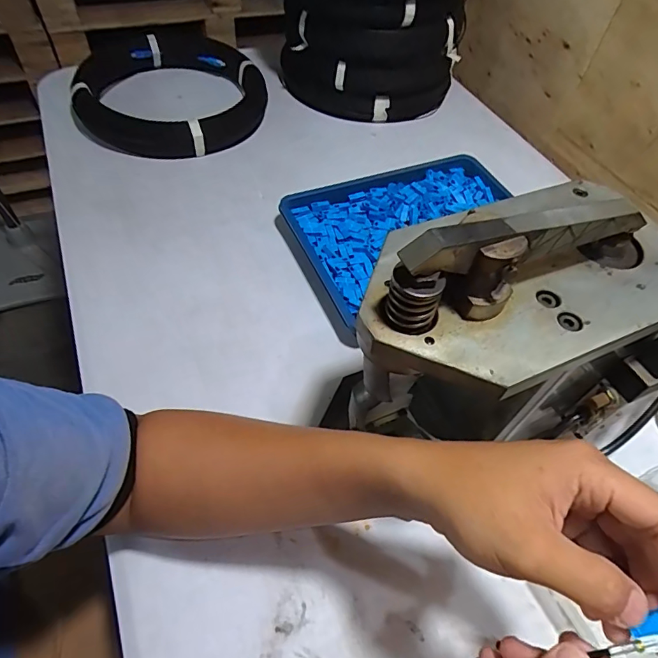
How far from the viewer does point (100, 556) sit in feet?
1.631

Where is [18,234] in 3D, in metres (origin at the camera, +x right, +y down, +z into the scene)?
(-0.928, -0.283, 1.377)

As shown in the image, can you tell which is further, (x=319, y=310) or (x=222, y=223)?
(x=222, y=223)

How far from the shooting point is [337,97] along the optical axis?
2.546 feet

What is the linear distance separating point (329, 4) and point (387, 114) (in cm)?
19.3

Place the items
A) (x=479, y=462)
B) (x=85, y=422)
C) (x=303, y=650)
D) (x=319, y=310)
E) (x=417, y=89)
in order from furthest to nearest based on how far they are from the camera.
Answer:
(x=417, y=89) > (x=319, y=310) > (x=303, y=650) > (x=85, y=422) > (x=479, y=462)

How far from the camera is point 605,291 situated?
302mm

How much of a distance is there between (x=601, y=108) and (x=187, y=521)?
0.880m

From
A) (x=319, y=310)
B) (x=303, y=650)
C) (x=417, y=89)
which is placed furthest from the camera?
(x=417, y=89)

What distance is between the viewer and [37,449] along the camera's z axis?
0.258 meters

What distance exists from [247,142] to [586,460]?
0.659 m

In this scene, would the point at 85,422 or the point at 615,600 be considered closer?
the point at 615,600

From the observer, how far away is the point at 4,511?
238 mm

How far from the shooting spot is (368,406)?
0.346 meters

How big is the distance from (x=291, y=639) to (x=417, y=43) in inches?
30.63

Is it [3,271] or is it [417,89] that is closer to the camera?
[417,89]

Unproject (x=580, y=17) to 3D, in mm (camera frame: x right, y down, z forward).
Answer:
(411, -508, 751)

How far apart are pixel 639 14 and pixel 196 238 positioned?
722mm

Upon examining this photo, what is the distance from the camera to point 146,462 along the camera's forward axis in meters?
0.326

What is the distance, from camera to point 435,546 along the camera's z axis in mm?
408

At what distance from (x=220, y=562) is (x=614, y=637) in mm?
285

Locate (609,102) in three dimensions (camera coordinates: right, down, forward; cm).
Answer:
(46.4, -37.4, 76.1)

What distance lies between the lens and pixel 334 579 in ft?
1.270
